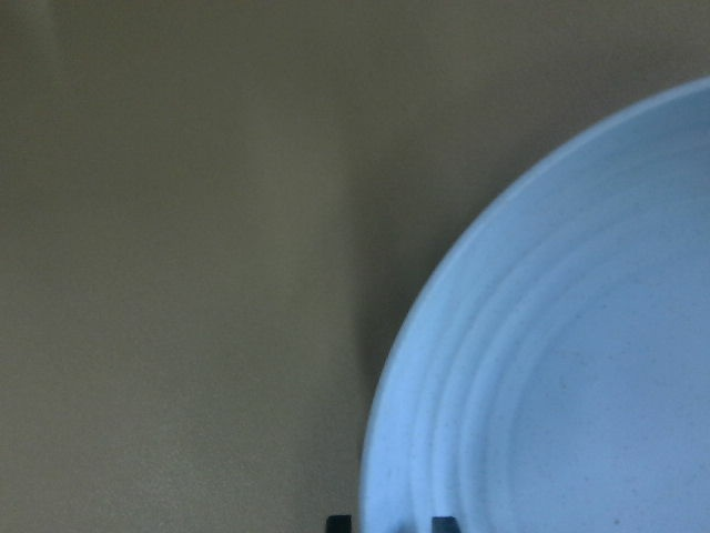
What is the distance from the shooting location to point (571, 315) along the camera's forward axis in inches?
6.07

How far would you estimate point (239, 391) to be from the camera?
16.8 cm

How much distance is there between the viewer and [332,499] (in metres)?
0.170

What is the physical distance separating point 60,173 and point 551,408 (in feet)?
0.562

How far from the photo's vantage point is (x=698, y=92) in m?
0.123

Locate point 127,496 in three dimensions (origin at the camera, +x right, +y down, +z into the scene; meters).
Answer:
(-0.077, 0.077, 0.173)

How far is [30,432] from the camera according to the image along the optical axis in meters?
0.173

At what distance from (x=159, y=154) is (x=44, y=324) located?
0.068 m

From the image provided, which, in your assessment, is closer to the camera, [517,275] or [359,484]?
[517,275]

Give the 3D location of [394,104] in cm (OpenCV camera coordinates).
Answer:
(1.2, -5.0, 15.8)

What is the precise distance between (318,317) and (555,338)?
7.3 cm

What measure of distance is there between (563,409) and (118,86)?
17.1 centimetres

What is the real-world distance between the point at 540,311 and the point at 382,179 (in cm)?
6.2

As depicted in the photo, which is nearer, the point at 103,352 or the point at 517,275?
the point at 517,275

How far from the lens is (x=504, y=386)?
15.6cm

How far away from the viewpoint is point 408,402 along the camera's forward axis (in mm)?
146

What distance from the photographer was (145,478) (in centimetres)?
17.2

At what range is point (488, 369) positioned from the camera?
155 mm

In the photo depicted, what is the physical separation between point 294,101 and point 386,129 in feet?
0.098

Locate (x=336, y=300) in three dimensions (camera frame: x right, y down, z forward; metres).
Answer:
(-0.006, 0.010, 0.164)
